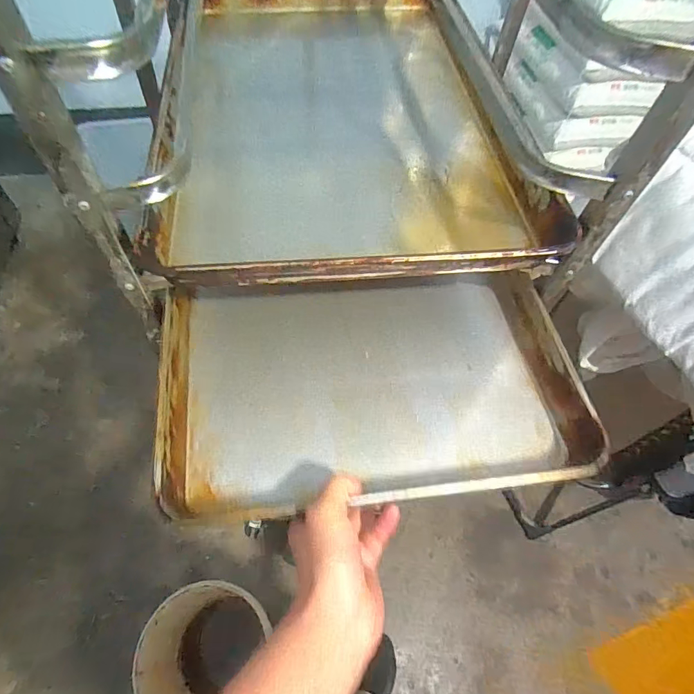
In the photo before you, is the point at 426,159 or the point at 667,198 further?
the point at 667,198

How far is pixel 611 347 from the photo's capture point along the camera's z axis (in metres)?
0.912

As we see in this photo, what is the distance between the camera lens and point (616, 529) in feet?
5.016

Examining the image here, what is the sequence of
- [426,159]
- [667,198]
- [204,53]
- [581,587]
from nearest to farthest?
[426,159]
[204,53]
[667,198]
[581,587]

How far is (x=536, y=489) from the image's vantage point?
1579mm

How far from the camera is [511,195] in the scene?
1.619 feet

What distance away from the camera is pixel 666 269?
28.84 inches

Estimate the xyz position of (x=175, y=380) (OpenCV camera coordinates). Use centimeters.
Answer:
(-16.9, 3.3, 42.1)

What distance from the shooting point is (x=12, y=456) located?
1.628 metres

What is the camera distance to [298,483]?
41.0cm

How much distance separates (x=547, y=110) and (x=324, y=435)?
178.5cm

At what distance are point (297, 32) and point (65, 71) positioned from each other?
0.548 metres

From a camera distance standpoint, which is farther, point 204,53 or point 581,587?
point 581,587

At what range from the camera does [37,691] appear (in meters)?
1.268

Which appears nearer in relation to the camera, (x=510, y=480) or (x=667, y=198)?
(x=510, y=480)

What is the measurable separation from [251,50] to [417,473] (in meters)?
0.649

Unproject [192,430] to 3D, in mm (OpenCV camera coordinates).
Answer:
(-153, 83, 424)

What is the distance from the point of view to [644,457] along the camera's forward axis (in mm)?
1120

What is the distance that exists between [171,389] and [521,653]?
1501mm

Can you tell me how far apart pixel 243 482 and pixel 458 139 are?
1.538 ft

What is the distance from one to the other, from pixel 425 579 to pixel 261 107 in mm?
1374

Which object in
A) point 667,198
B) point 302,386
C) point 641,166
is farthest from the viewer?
point 667,198

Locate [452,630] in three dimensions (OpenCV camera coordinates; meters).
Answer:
(0.325, 0.879, 1.352)
